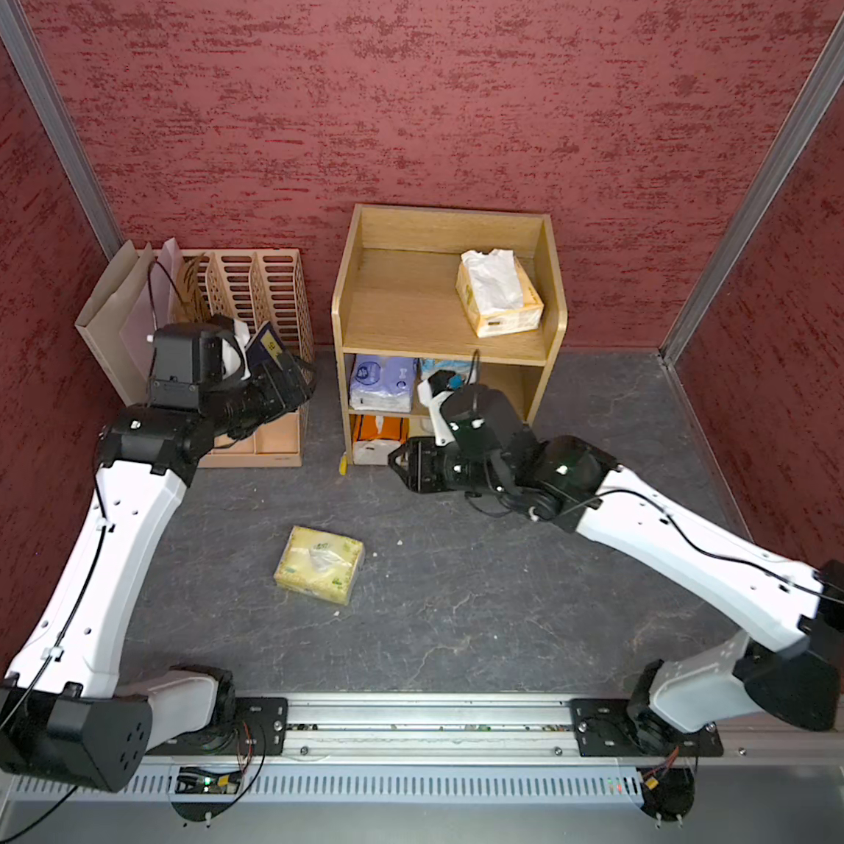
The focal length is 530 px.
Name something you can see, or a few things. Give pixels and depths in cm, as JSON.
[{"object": "purple tissue pack", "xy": [377, 383], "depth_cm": 86.9}, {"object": "beige paper folder", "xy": [123, 288], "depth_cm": 89.9}]
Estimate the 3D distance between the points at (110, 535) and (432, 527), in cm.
61.3
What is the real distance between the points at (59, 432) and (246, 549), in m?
0.371
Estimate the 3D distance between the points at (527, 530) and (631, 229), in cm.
60.6
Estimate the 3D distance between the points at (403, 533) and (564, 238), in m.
0.643
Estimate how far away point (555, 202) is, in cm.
98.1
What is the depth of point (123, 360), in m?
0.881
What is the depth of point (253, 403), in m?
0.622
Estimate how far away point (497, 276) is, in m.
0.805
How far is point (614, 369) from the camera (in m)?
1.222
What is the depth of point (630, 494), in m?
0.470
